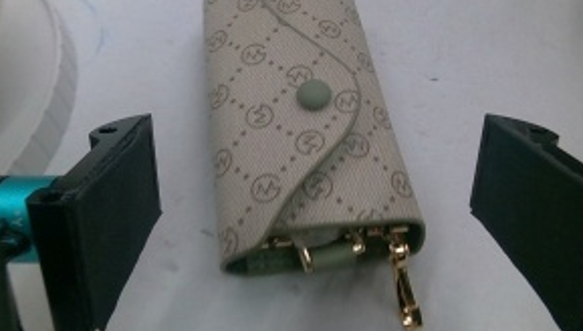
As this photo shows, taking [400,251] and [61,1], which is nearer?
[400,251]

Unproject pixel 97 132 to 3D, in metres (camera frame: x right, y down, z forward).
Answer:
(-0.044, -0.008, 0.097)

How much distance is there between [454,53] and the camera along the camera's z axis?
0.618 ft

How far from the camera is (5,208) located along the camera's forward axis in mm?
75

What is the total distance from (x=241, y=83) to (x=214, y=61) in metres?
0.017

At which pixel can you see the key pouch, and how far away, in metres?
(303, 128), 0.127 metres

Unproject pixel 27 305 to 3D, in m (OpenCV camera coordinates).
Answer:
(-0.074, 0.039, 0.122)

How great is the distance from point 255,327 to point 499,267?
80 millimetres

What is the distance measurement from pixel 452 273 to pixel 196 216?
0.275ft

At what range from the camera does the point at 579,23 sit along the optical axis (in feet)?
0.669

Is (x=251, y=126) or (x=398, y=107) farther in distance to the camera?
(x=398, y=107)

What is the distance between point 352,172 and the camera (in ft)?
0.416

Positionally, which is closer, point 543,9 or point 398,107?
point 398,107

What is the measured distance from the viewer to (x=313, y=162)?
12.2 cm

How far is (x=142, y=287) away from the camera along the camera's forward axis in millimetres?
132

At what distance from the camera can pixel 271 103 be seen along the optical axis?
131mm

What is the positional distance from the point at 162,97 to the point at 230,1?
1.76 inches

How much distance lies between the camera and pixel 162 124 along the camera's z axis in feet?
0.522
